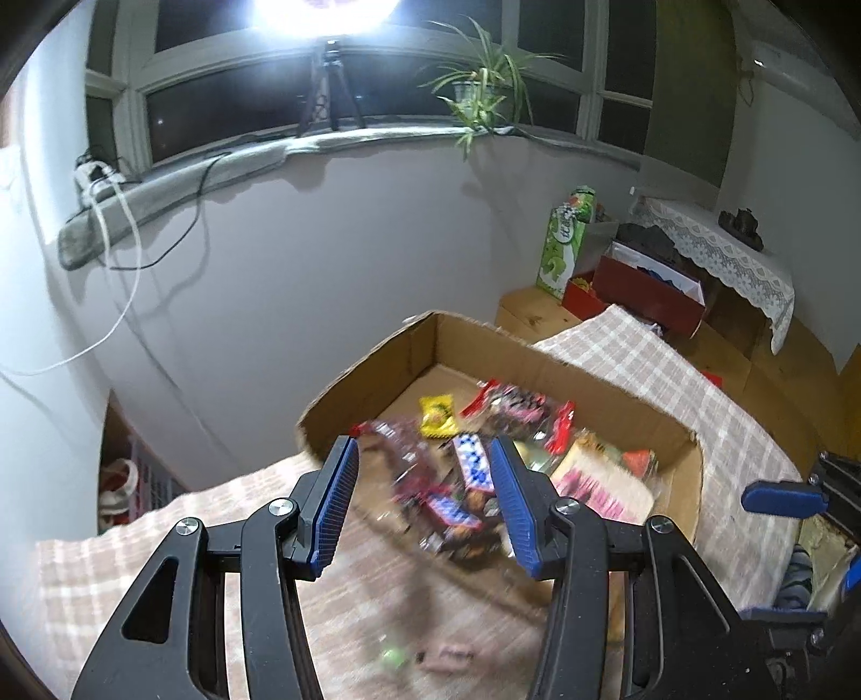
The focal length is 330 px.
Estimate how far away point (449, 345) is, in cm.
30.0
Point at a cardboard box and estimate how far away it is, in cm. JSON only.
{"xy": [440, 353], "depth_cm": 31.0}
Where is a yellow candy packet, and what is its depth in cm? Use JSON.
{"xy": [437, 409], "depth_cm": 26.2}
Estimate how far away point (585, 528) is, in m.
0.06
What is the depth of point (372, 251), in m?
0.60
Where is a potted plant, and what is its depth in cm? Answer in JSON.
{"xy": [491, 96], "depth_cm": 44.6}
